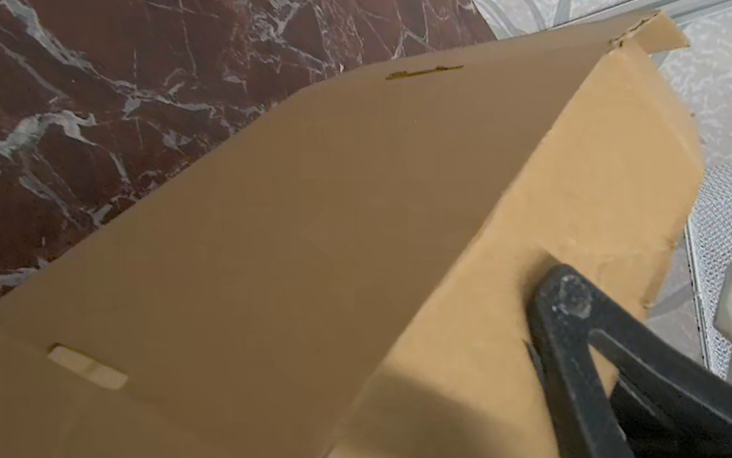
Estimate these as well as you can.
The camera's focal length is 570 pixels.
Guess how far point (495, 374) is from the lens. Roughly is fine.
0.11 m.

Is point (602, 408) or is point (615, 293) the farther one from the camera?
Point (615, 293).

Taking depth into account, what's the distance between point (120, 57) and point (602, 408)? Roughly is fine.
0.25 m.

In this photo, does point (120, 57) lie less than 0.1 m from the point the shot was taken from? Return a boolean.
False

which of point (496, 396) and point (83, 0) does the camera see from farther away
Point (83, 0).

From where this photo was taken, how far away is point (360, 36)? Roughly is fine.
0.45 m.

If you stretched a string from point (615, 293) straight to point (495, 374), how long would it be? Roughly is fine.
0.04 m.

